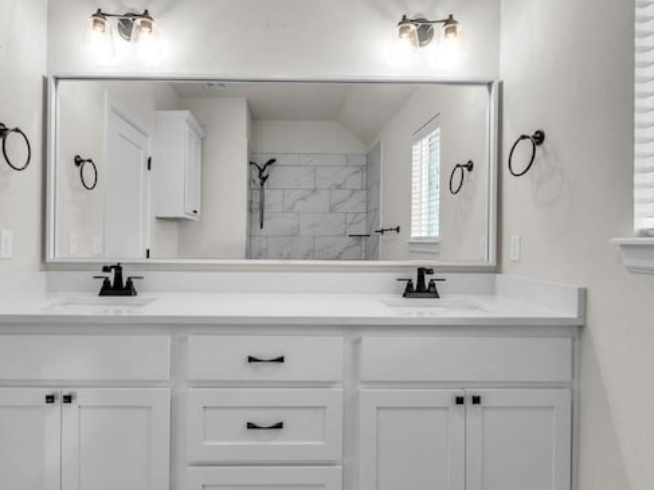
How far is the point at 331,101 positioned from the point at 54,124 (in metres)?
1.22

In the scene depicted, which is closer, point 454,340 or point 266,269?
point 454,340

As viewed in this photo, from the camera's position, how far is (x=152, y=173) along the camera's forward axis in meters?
2.12

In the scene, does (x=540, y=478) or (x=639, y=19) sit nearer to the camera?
(x=639, y=19)

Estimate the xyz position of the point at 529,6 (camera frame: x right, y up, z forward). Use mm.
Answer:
(800, 947, 1958)

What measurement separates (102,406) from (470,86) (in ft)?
6.43

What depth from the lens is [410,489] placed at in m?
1.60

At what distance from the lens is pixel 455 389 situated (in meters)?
1.61

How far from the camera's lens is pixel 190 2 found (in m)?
2.13

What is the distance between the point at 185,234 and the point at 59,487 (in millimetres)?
1054

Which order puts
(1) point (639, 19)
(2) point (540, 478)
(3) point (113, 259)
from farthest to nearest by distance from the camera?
(3) point (113, 259)
(2) point (540, 478)
(1) point (639, 19)

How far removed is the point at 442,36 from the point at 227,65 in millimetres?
971

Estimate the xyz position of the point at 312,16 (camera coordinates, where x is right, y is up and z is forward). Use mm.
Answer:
(-69, 1029, 2180)

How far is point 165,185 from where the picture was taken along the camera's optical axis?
2117 mm

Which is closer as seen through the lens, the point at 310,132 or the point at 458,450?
the point at 458,450

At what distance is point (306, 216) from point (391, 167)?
433 mm

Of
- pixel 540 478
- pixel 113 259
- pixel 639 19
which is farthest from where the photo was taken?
pixel 113 259

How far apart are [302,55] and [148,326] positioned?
4.49 feet

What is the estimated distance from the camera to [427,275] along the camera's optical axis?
2179 millimetres

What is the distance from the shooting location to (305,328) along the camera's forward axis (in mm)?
1592

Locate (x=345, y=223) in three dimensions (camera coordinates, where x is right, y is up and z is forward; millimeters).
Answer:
(81, 95, 2149)

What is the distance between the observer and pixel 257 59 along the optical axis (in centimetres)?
217

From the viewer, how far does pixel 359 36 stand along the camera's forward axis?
2.19 meters
